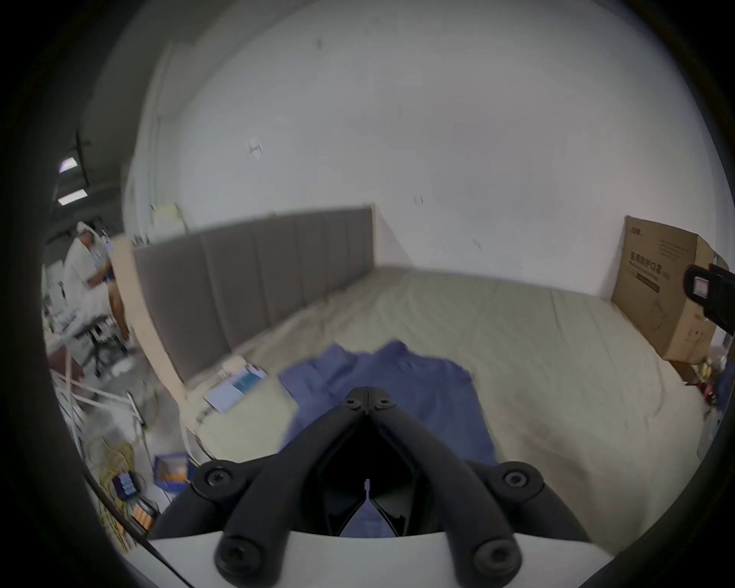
**Question:** State how much farther from the camera the point at (204, 382) is than the point at (478, 426).
**Answer:** 3.0 inches

**Question:** Can you tell if the point at (510, 185) is closer to the camera than the point at (368, 151)? (yes/no)
**Answer:** yes

**Question:** Judging by depth only, is the point at (381, 200) nearer to the viewer than the point at (200, 203)? (yes/no)
**Answer:** yes

**Question:** How far off is the point at (488, 224) from whoever took this picture?
**Answer:** 38.6 inches

